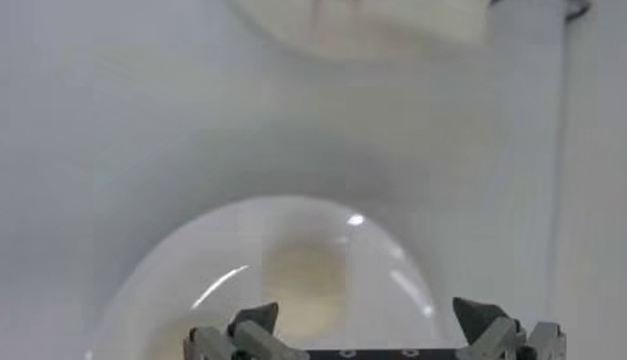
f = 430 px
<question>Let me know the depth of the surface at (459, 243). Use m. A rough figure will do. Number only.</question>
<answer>0.45</answer>
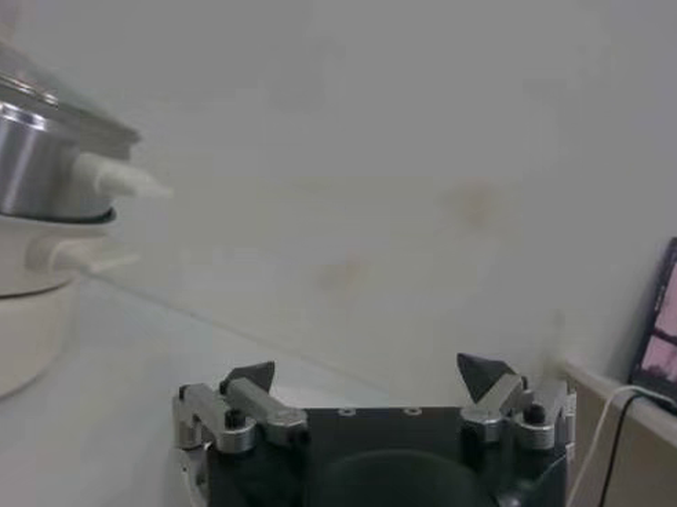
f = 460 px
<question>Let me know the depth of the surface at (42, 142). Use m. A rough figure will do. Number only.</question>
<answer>0.28</answer>
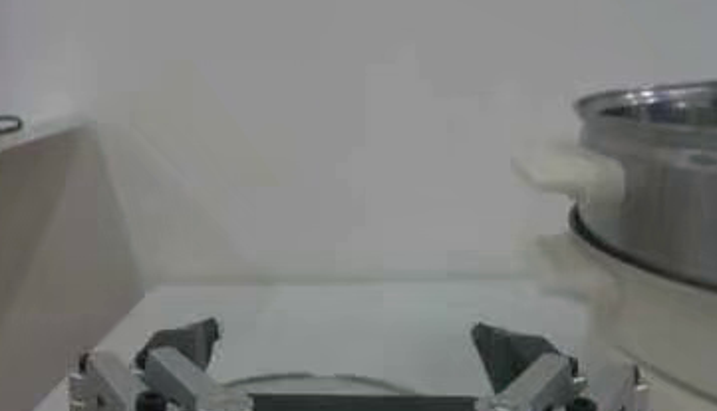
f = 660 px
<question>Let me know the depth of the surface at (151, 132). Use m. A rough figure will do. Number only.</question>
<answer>0.74</answer>
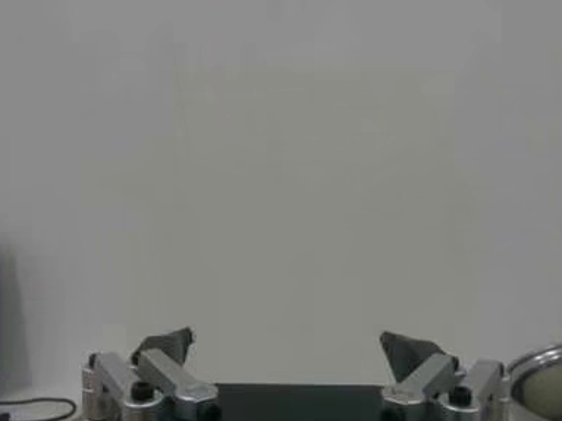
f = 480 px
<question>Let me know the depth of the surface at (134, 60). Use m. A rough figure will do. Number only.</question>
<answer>0.77</answer>
